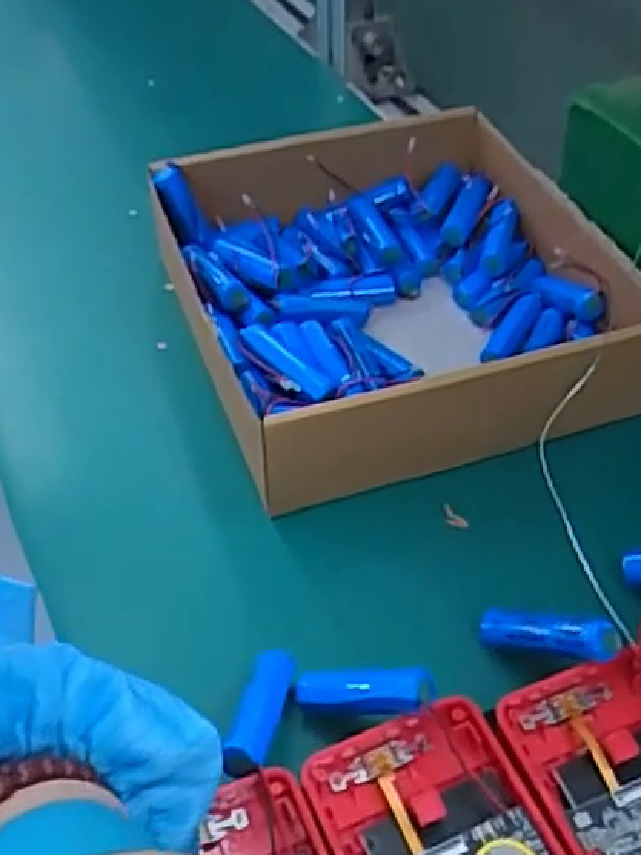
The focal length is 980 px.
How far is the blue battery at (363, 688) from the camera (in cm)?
32.8
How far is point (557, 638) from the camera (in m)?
0.341
